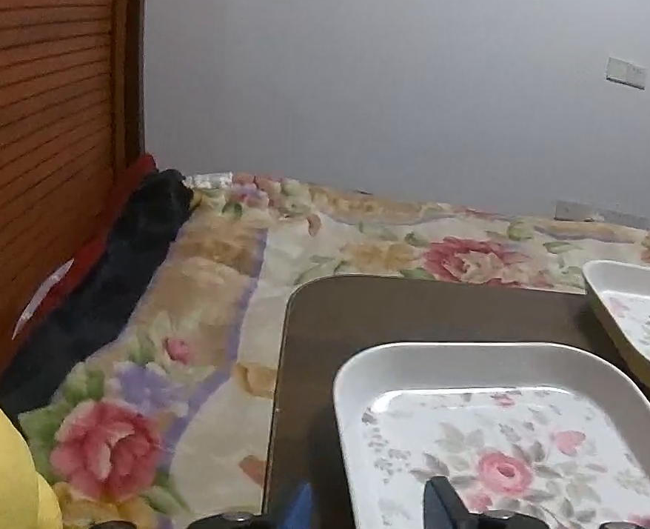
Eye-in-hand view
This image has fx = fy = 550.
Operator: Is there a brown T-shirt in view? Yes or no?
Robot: No
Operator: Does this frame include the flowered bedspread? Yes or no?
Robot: Yes
